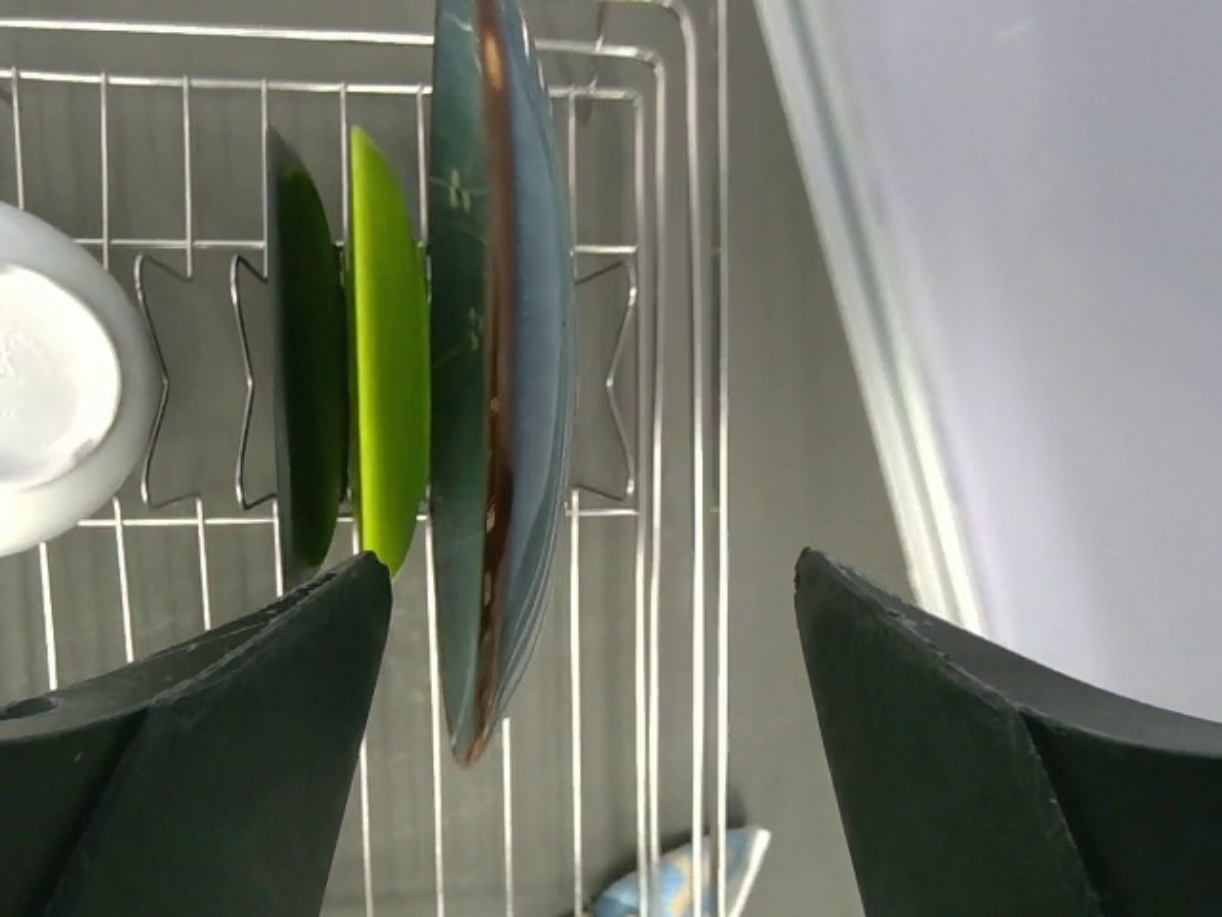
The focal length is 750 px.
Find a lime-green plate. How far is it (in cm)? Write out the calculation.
Pixel: (388, 295)
Edge pixels: (385, 158), (393, 573)
Apparent size = √((393 − 385)² + (573 − 158)²) = 415 px
Actual size ≈ 11.2 cm
Distance = focal length × actual size ÷ apparent size = 750 × 11.2 ÷ 415 = 20.2 cm
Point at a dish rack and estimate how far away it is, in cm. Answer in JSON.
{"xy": [134, 125], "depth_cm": 30.5}
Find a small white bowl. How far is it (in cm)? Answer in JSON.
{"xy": [79, 362], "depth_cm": 20.0}
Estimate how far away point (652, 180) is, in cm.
32.7
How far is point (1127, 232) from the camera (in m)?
0.247
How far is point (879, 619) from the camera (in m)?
0.106
